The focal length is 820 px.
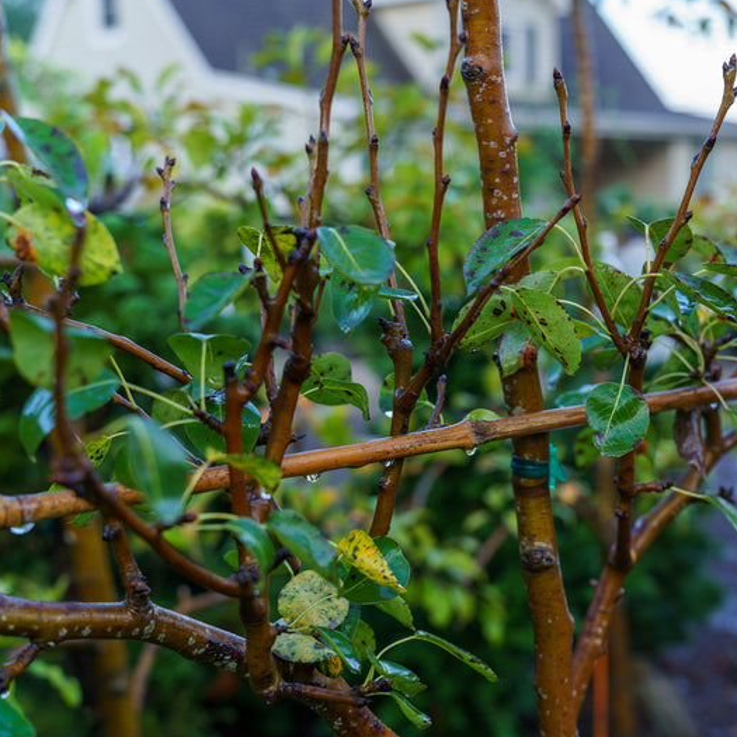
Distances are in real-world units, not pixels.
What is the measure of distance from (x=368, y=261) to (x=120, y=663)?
1.52m

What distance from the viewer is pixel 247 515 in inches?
20.3

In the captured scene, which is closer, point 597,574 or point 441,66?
point 597,574

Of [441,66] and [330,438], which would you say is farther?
[441,66]

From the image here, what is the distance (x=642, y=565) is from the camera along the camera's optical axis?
3.21 metres

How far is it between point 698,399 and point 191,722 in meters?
2.39

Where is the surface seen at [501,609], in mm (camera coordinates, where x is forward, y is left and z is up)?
(2302, -374, -677)

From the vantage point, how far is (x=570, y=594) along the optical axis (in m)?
2.83

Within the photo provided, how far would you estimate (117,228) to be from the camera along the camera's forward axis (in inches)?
93.8

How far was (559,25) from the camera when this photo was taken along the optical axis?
10.6m

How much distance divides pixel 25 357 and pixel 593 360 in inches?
25.4

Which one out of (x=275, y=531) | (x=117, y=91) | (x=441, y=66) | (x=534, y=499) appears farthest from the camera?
(x=117, y=91)

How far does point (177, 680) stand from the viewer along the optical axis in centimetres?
270

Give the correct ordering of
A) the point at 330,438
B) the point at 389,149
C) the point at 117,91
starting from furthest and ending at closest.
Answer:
1. the point at 117,91
2. the point at 389,149
3. the point at 330,438

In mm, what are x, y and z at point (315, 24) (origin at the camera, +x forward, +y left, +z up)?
(9229, 594, 3829)

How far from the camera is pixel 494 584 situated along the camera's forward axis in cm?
272

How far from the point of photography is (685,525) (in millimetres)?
3343

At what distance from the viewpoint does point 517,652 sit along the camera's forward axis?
272 cm

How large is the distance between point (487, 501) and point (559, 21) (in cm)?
945

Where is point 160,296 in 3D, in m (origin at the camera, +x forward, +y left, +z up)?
(2.45, 0.62, 0.21)

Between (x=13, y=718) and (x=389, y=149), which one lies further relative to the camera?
(x=389, y=149)

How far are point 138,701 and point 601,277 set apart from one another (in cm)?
154

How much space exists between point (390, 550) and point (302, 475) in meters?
0.10
